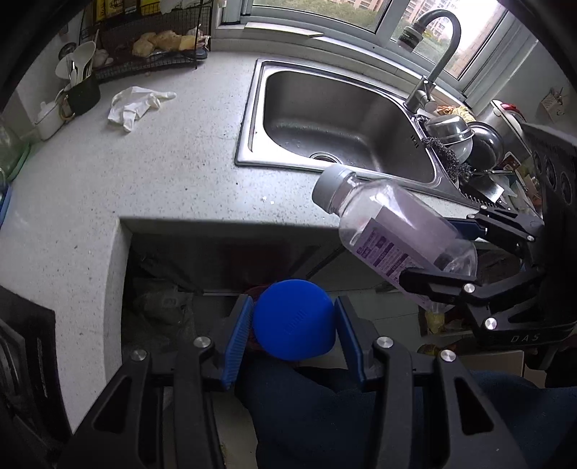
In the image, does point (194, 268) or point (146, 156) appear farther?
point (194, 268)

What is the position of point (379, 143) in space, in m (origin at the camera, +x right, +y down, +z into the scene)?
(0.270, -0.302, 0.592)

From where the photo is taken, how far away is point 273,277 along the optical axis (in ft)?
2.106

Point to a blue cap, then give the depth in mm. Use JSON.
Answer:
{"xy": [293, 319], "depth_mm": 105}

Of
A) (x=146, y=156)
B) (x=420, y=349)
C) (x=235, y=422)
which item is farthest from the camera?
(x=420, y=349)

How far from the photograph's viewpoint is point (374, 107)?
1.738ft

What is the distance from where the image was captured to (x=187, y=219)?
0.226 meters

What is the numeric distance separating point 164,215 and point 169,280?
473mm

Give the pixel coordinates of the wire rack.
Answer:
[151, 53]

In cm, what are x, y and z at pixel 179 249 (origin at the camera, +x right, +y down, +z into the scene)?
(-19.9, 1.4, 35.8)

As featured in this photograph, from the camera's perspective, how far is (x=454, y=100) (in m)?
0.547

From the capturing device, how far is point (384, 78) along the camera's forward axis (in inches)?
20.63

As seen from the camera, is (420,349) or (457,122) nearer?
(457,122)

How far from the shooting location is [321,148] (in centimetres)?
58.3

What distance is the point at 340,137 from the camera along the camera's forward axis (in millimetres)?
621

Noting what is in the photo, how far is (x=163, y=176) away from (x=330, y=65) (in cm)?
58.2

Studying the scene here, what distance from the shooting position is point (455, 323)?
0.898 meters

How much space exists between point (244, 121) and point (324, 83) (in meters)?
0.333

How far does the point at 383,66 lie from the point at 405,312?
1228 millimetres
